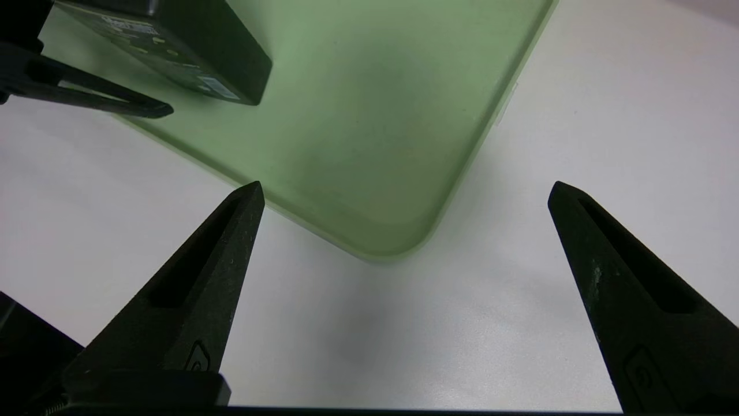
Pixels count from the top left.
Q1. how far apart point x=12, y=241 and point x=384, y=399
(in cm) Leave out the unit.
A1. 27.4

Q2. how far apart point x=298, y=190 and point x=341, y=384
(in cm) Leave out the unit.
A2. 12.1

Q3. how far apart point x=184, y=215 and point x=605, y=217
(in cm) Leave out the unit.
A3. 23.6

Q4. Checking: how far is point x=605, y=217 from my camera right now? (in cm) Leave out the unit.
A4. 9.5

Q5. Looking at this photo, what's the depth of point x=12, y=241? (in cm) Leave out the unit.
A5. 25.7

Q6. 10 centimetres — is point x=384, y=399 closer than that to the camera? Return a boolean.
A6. false

